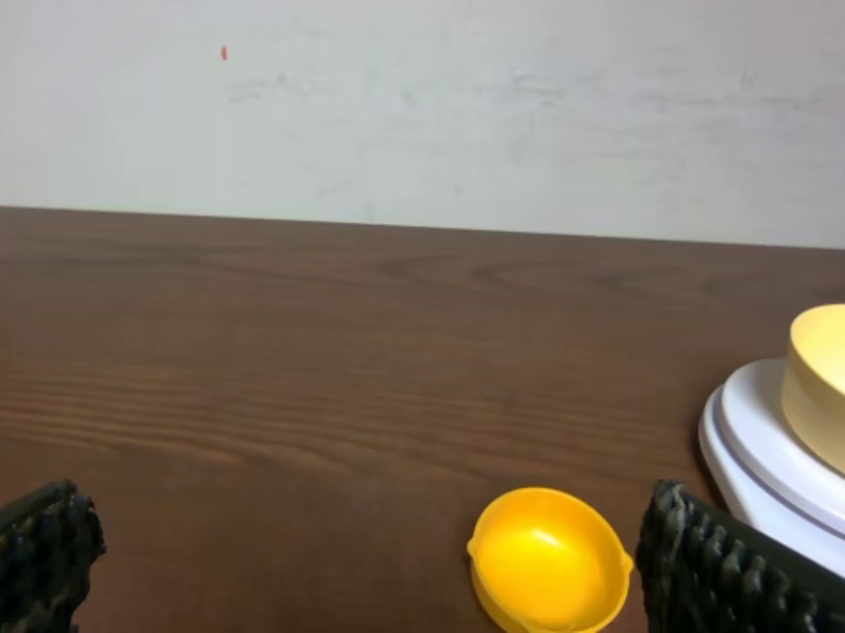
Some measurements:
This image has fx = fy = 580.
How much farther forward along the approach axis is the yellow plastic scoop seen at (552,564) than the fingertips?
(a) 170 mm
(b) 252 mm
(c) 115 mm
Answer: c
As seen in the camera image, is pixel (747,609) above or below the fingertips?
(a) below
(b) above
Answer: a
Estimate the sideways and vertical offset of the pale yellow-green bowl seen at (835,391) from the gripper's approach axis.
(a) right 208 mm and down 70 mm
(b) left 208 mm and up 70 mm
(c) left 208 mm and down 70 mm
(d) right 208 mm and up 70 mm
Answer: a
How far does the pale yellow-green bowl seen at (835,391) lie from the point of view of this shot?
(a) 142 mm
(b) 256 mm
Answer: b
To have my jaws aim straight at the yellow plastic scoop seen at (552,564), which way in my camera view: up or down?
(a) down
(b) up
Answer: a
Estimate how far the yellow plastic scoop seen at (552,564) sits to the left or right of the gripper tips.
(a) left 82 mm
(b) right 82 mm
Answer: b
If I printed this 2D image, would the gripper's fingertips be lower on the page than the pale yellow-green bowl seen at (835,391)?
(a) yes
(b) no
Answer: a
